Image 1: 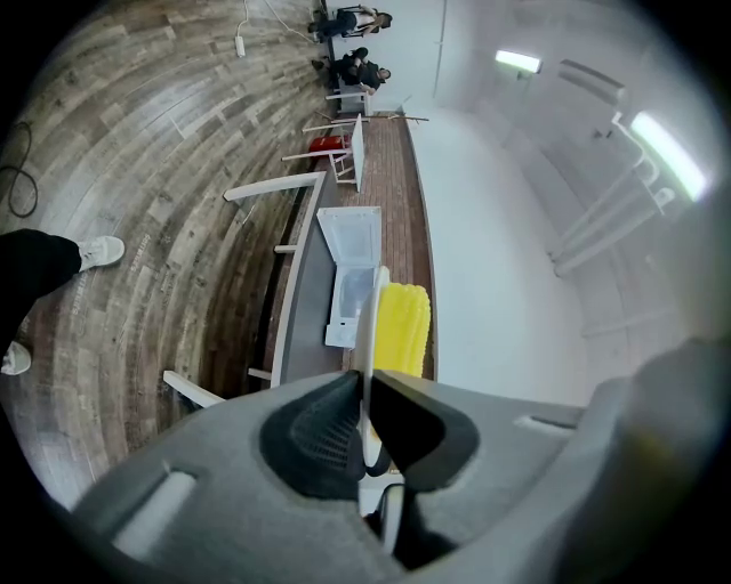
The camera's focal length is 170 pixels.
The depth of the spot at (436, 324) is 1.15 metres.
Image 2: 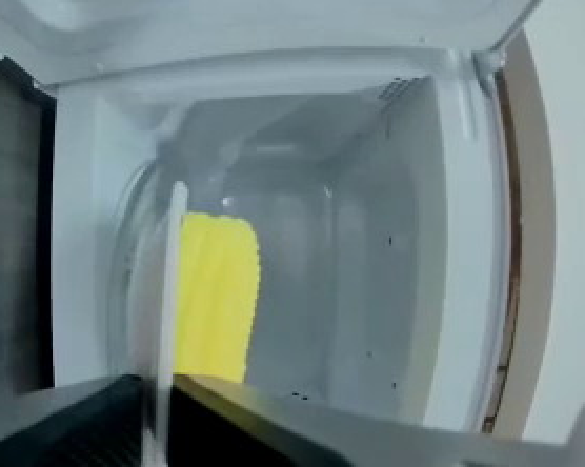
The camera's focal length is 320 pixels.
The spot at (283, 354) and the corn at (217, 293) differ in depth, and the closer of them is the corn at (217, 293).
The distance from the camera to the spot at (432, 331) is 0.18 metres.
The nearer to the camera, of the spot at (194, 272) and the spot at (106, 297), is the spot at (194, 272).
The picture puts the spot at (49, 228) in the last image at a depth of 0.15 metres.
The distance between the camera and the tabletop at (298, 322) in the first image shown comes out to 0.55 metres.
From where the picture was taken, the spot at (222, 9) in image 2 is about 0.11 metres away.
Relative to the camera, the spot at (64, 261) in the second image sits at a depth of 0.14 metres.
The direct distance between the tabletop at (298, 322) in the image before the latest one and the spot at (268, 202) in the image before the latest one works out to 1.35 metres.
